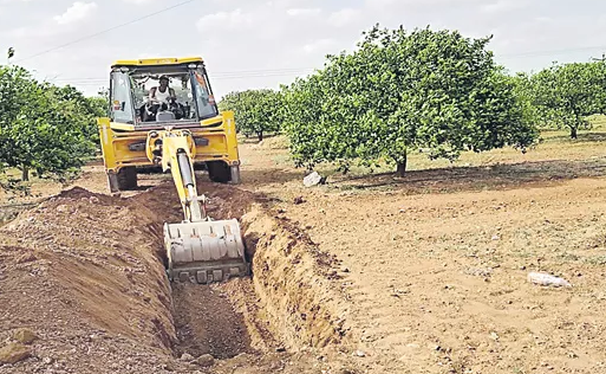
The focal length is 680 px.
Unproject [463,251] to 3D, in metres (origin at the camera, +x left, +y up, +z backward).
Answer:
(-1.80, -0.72, -7.72)

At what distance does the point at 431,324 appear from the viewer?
17.8ft

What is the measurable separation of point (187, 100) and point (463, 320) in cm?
879

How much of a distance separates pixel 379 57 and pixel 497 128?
2.68 meters

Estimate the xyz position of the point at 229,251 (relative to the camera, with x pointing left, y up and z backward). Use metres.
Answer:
(0.94, -0.83, -8.75)

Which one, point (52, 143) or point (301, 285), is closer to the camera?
point (301, 285)

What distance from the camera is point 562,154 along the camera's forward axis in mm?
19144

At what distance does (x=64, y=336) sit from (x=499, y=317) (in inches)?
133

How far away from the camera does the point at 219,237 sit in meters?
8.76

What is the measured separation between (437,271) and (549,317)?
1.59 m

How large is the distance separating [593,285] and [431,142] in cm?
606

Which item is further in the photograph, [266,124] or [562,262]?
[266,124]

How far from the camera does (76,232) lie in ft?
28.1

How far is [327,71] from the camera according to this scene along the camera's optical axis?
1458 cm

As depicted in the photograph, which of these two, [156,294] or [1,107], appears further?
[1,107]

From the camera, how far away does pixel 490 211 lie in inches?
397

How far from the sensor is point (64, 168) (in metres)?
12.9

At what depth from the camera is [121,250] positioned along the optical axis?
832cm

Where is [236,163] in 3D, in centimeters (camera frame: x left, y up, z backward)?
(126, 44, -1298)

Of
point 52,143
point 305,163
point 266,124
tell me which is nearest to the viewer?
point 52,143

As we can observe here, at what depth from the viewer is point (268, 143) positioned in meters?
35.6

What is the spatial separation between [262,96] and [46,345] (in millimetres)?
42021

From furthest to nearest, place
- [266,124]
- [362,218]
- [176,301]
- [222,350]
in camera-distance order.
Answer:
[266,124], [362,218], [176,301], [222,350]
